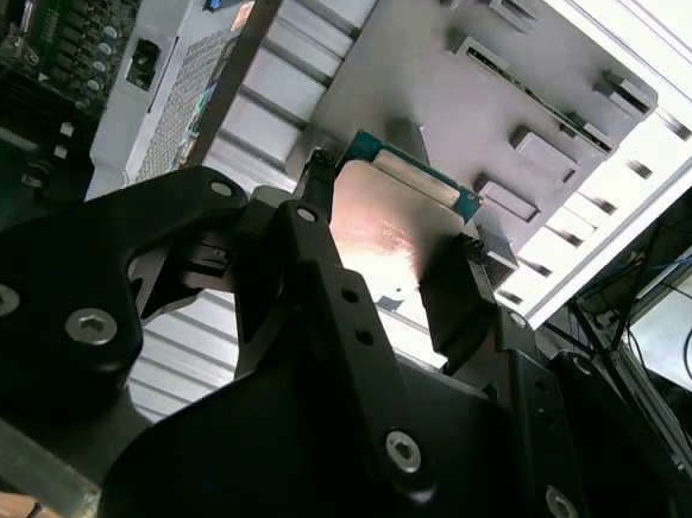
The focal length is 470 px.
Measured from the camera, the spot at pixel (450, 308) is 5.3 inches away.
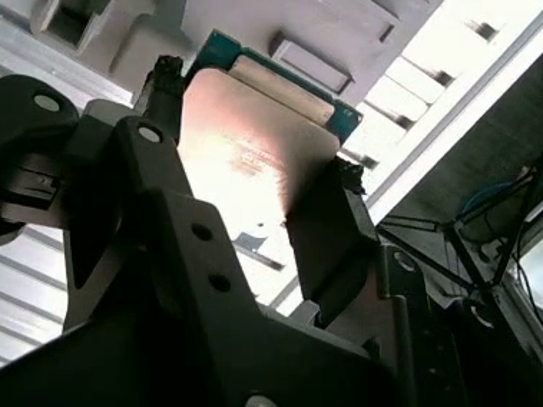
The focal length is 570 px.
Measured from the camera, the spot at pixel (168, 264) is 3.1 inches away.
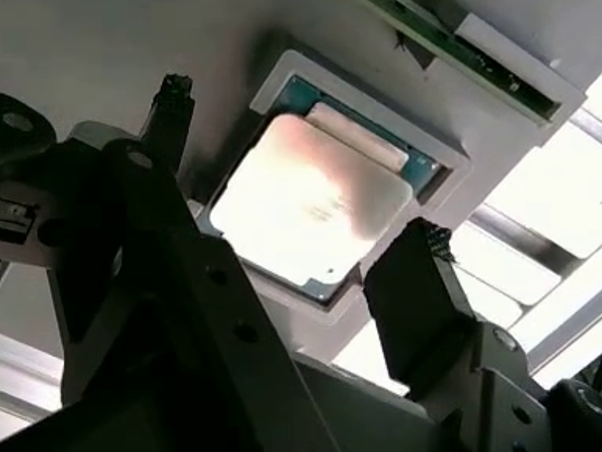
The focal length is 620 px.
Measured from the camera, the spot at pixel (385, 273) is 5.9 inches away.
